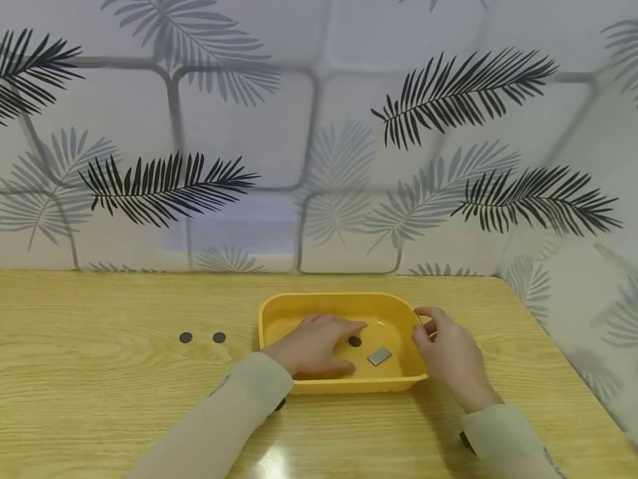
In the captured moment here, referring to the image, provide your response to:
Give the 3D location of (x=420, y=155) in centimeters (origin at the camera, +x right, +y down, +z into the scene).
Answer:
(15.2, -14.1, 59.1)

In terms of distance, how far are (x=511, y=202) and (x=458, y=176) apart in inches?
4.73

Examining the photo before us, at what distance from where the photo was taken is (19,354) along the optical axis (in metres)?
0.485

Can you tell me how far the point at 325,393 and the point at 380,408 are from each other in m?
0.077

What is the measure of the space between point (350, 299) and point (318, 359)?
152 mm

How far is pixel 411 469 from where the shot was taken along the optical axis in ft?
1.545

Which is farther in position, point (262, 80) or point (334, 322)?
point (334, 322)

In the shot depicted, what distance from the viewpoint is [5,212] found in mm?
527

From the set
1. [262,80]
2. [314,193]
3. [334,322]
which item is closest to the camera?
[262,80]

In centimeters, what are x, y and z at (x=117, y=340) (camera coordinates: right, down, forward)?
(-30.9, 17.2, 53.0)

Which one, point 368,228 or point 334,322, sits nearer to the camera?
point 334,322

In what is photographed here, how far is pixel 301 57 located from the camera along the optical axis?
470 mm

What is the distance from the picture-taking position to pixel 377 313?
24.43 inches

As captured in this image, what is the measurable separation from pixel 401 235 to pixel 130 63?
517 millimetres

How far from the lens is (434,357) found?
0.499 m

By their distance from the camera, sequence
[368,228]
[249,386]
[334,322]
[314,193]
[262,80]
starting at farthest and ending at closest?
1. [368,228]
2. [314,193]
3. [334,322]
4. [262,80]
5. [249,386]

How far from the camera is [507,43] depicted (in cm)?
49.6

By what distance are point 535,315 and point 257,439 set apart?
53.5cm

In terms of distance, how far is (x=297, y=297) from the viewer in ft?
1.922

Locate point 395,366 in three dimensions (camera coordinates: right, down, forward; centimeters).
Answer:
(11.3, 21.3, 57.8)

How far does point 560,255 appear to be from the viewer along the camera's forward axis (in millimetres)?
671

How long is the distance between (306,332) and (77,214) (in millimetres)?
428
